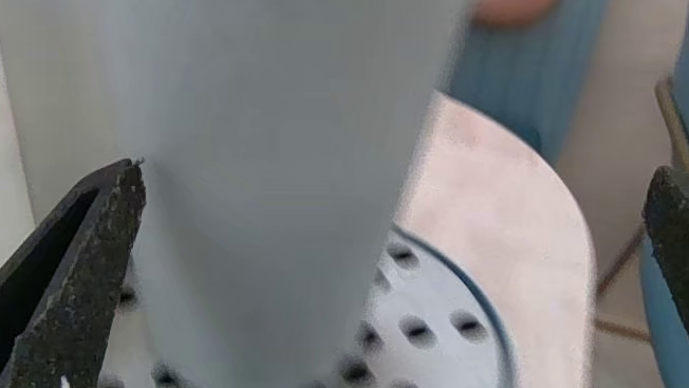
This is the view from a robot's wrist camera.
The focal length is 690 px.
What's the camera depth reading for the grey-blue cup @ (277, 117), in cm? -> 12.8 cm
What depth would a depth sensor at the camera report for the spot at pixel (458, 299), in cm? -> 23.2 cm
At what distance from the camera does the spot at pixel (319, 168) appear, in cm? -> 13.8 cm
I want to know how far the spot at pixel (319, 168) is from the grey-blue cup @ (277, 117). (in cm) -> 1.5 cm
I'd like the distance from the camera to the spot at pixel (241, 63). (in cm) -> 12.1 cm
Which sits in front relative to the camera, the spot at pixel (453, 292) or the spot at pixel (590, 136)? -> the spot at pixel (453, 292)
